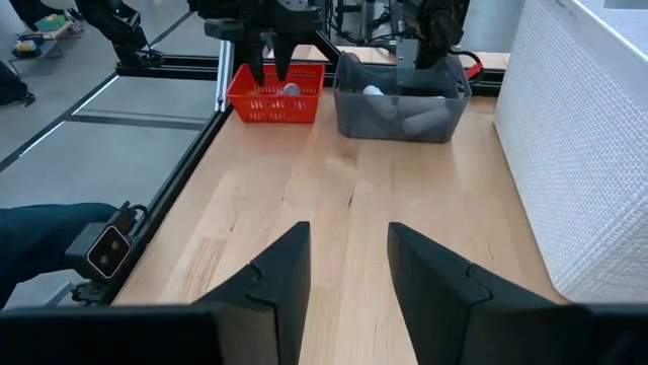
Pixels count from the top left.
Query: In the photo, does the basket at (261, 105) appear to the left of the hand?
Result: yes
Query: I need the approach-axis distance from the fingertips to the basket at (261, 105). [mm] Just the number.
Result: 429
